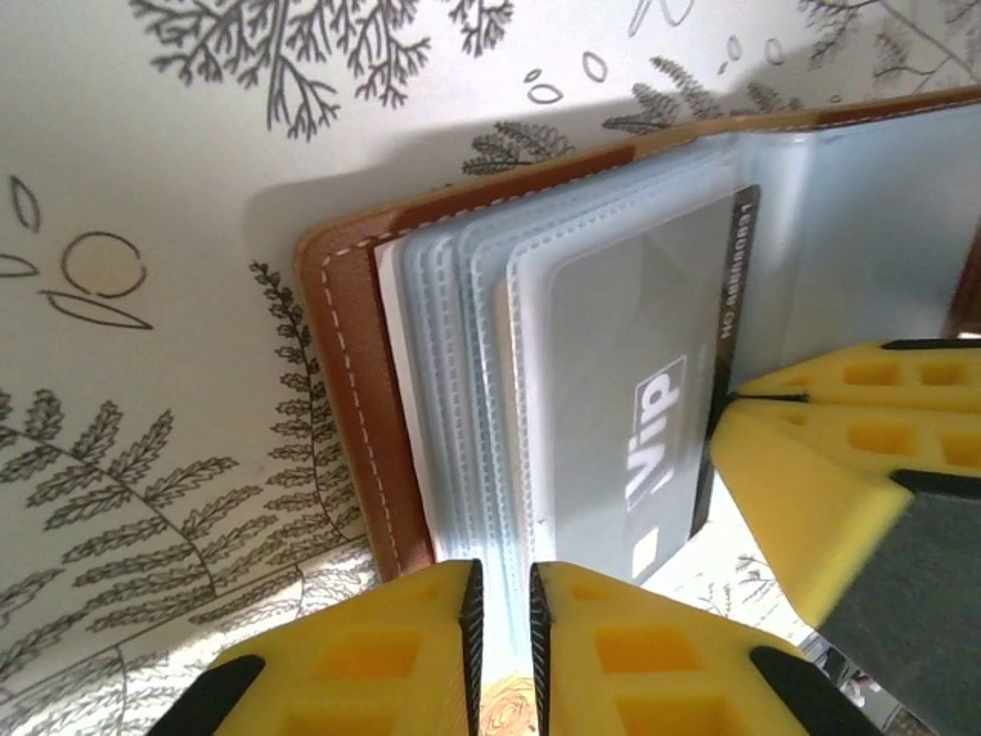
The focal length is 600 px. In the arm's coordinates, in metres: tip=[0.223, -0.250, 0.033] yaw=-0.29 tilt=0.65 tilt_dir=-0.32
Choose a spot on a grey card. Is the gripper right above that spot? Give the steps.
Grey card: pixel (613, 413)
Spot straight below the gripper: (484, 565)
Offset right in the picture ≈ 0.025 m
Offset up in the picture ≈ 0.020 m
Picture right, in the arm's axes = (cos(yaw), sin(yaw)) = (cos(-0.29), sin(-0.29)) = (0.958, -0.286)
Picture up, in the arm's axes = (-sin(yaw), cos(yaw)) = (0.286, 0.958)
Move = offset right × picture right + offset up × picture up = 0.025 × (0.958, -0.286) + 0.020 × (0.286, 0.958) = (0.030, 0.012) m
Target = tip + move = (0.223, -0.250) + (0.030, 0.012) = (0.253, -0.238) m
Length of the move = √(0.030² + 0.012²) = 0.032 m
Lined up (within 0.02 m)? 0.032 ≥ 0.02, so no
